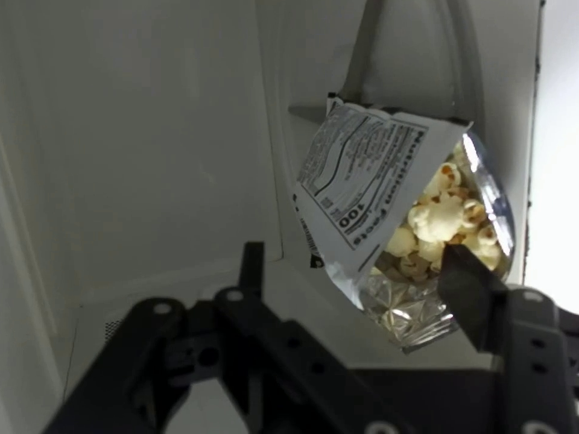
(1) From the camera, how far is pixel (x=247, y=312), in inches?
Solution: 4.4in.
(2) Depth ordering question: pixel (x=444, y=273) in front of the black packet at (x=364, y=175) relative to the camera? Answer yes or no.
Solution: Yes.
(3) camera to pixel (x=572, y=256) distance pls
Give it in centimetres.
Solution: 19.0cm.
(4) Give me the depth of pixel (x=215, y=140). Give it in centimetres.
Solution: 45.7cm.
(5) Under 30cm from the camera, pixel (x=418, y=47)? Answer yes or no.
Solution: Yes.
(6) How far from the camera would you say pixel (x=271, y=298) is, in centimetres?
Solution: 43.9cm.
